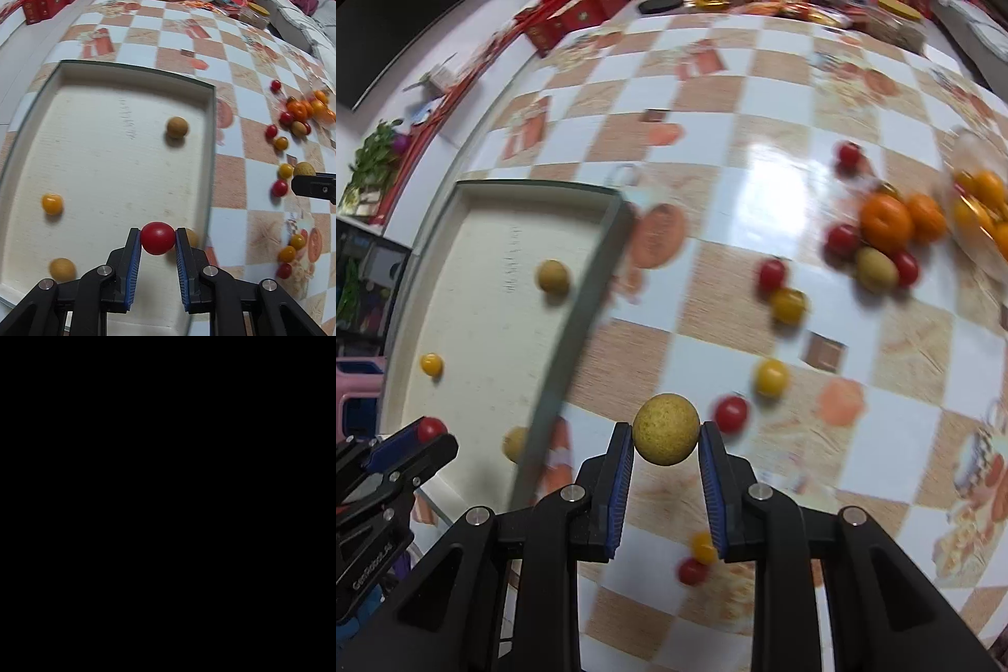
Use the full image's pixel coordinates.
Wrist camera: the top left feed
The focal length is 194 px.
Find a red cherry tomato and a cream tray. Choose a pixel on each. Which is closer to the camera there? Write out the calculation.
Red cherry tomato: at (157, 242), depth ~ 10.4 cm
Cream tray: at (106, 79), depth ~ 22.5 cm
Comparison: 10.4 < 22.5
Closer: red cherry tomato
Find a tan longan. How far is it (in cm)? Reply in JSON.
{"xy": [177, 127], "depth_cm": 19.8}
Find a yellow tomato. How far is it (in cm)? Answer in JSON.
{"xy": [52, 203], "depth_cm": 16.0}
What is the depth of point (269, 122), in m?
0.253
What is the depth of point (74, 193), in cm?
18.3
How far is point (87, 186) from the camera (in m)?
0.187
